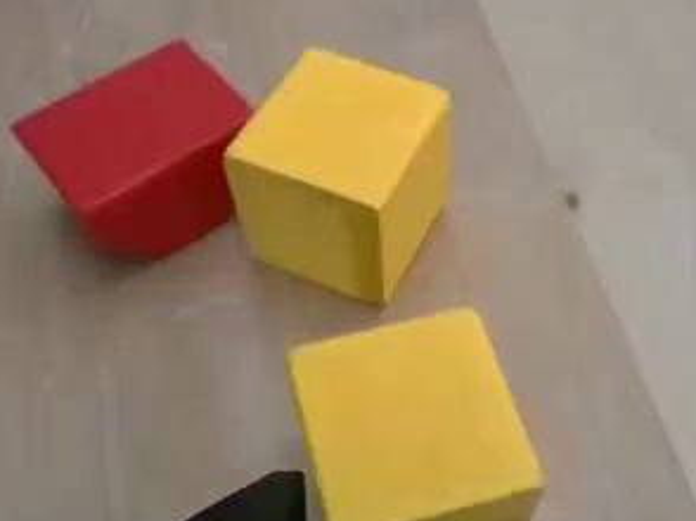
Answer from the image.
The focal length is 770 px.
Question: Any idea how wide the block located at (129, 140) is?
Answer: 0.038 meters, roughly.

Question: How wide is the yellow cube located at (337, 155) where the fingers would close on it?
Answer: The yellow cube located at (337, 155): about 0.040 meters.

